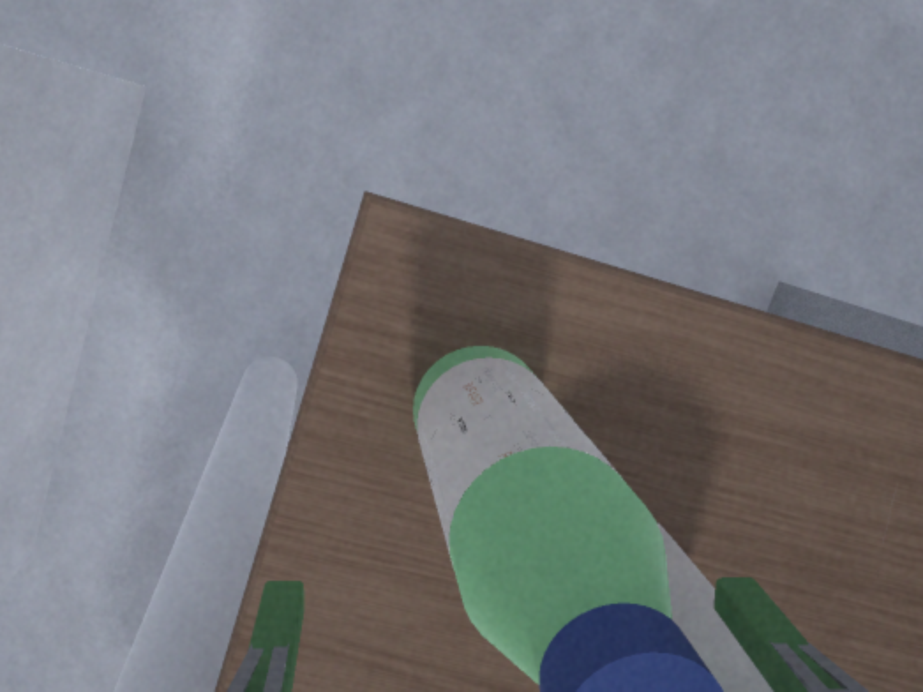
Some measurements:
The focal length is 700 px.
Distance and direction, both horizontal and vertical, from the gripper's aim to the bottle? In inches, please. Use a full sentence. Aiming the tool tip at the bottle without moving forward requires 0.4 inches to the right and 0.1 inches up.
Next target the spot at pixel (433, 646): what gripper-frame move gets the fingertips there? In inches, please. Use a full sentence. For the tool tip to get to the spot at pixel (433, 646), move it 0.1 inches to the left, 4.6 inches down and 5.2 inches forward.
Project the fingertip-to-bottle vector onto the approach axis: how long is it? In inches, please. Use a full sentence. In the pointing direction, the distance still to close between the jaws and the bottle is 0.7 inches.
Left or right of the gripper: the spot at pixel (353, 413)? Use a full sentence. Horizontally, the spot at pixel (353, 413) is offset from the gripper to the left.
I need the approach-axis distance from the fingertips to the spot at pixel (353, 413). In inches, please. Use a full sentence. The gripper's remaining advance to be level with the spot at pixel (353, 413) is 5.2 inches.
